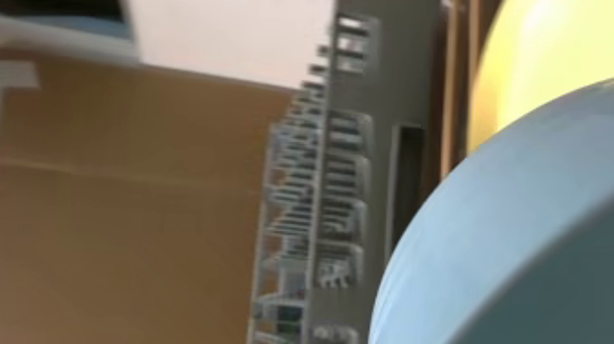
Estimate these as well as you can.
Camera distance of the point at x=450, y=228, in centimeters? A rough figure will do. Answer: 9 cm or so.
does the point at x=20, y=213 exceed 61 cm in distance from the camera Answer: Yes
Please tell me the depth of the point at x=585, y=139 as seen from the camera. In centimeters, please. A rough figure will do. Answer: Close to 8 cm.
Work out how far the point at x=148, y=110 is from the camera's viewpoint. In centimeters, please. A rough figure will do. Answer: Depth: 115 cm.
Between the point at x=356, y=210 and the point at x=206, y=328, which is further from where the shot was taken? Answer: Probably the point at x=206, y=328.
